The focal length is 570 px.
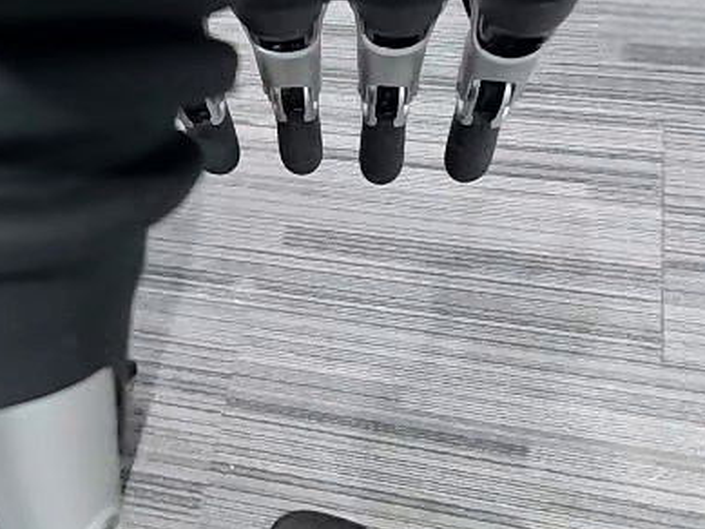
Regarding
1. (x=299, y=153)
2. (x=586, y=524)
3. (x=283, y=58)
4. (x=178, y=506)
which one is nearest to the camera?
(x=283, y=58)

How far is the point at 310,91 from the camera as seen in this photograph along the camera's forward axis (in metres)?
0.167

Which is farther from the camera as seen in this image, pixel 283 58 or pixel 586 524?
pixel 586 524

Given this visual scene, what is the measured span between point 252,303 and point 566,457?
37.2 cm

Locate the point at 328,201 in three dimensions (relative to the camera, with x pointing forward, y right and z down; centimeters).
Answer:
(70.0, -2.9, -7.5)

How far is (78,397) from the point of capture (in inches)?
2.69

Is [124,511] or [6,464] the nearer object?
[6,464]

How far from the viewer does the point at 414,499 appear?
0.560 m

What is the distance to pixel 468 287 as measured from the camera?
25.16 inches

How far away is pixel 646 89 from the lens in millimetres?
712

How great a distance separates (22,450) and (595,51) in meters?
0.807

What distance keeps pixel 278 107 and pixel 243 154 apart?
0.588m

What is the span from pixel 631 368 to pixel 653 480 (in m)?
0.110

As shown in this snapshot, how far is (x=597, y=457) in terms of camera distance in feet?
1.834

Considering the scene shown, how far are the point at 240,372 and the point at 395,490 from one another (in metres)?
0.211

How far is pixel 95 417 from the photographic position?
7.2 centimetres

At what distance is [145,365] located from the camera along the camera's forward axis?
25.50 inches

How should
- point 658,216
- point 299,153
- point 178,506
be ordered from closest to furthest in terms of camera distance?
1. point 299,153
2. point 178,506
3. point 658,216

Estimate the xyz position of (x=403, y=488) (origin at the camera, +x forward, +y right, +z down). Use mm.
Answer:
(565, 51, 226)

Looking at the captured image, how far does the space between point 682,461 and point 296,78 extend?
57.1 cm

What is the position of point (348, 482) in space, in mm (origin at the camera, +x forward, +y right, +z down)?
(573, -4, 224)

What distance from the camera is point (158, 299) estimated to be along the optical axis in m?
0.678

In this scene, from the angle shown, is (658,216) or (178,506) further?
(658,216)
